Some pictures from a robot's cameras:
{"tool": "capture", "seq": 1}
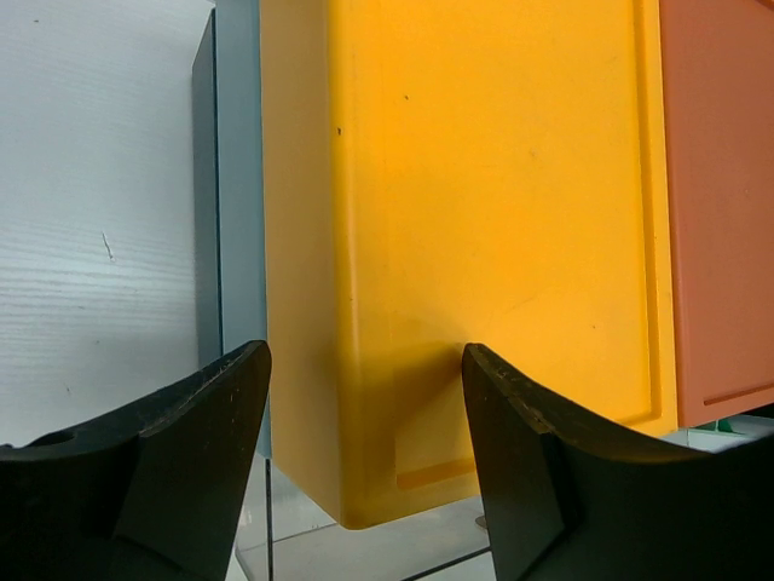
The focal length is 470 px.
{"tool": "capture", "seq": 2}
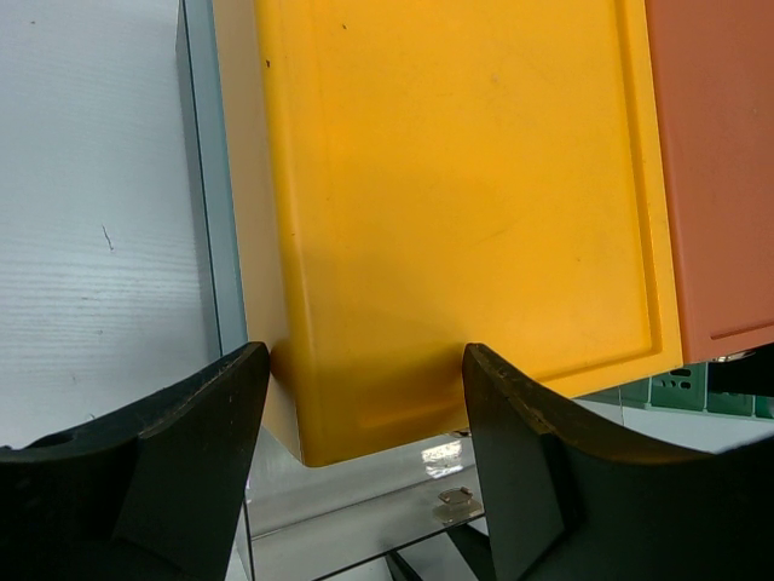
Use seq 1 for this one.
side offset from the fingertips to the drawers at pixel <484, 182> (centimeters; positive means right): +4
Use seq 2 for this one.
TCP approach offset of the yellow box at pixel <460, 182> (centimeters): 4
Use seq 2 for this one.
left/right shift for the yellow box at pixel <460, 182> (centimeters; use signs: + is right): +3
